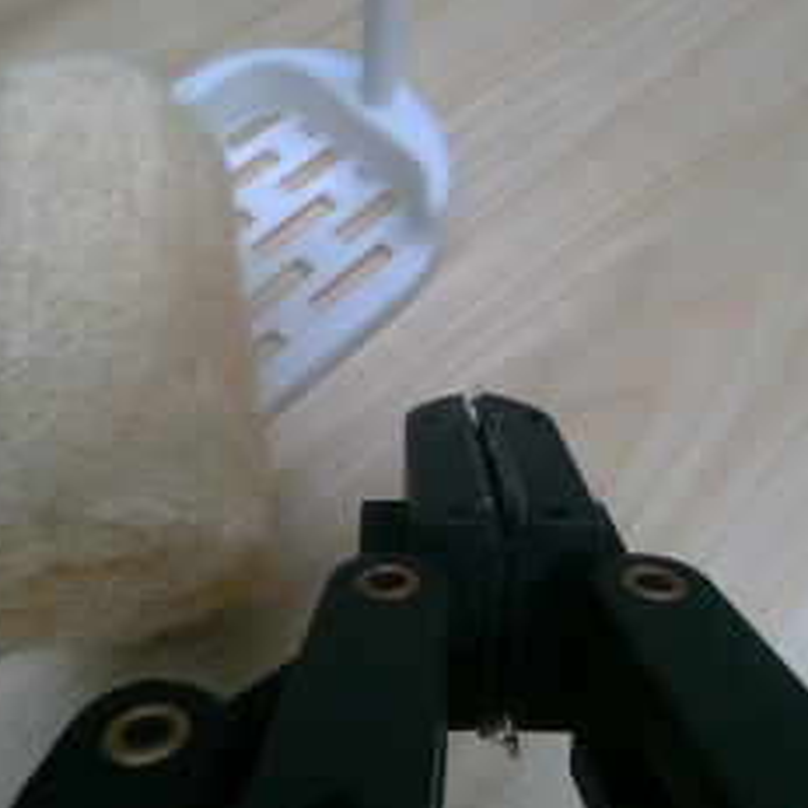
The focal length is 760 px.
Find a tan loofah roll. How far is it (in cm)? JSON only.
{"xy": [92, 536], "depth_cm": 8.7}
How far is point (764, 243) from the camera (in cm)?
17.8
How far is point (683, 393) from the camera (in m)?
0.160
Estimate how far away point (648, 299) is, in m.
0.169
